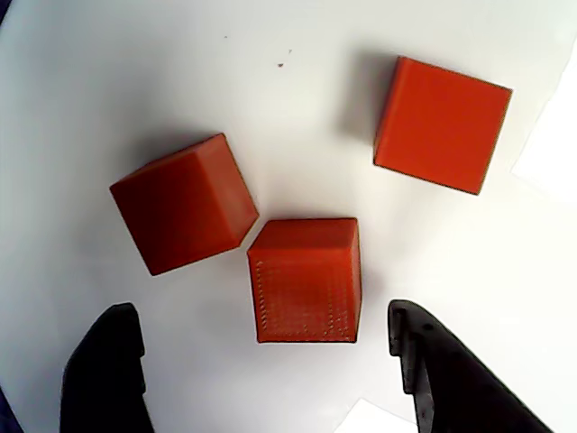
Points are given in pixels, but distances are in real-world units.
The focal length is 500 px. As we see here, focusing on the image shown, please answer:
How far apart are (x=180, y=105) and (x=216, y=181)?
2.5 cm

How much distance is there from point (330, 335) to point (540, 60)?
2.91 inches

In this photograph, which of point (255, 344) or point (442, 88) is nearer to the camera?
point (442, 88)

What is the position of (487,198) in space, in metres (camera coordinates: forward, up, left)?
(0.104, 0.003, -0.036)

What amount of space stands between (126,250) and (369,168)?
61 millimetres

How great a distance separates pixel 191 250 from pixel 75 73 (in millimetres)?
56

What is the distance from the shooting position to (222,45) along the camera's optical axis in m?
0.10

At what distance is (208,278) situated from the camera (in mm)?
113

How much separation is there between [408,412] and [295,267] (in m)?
0.06

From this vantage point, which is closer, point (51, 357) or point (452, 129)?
point (452, 129)

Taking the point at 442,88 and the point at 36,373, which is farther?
the point at 36,373

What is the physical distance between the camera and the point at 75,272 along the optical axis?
0.377 ft

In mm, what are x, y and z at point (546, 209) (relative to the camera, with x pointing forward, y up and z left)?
(103, 1, -51)

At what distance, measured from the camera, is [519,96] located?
3.86 inches

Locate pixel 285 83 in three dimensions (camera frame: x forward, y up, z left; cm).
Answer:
(10.1, 2.7, 0.8)

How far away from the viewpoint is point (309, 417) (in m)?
0.12

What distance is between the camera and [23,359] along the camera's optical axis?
12.5 centimetres

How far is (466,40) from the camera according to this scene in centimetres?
9.6

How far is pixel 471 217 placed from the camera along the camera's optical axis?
0.345 ft

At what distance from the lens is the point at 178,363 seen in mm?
120
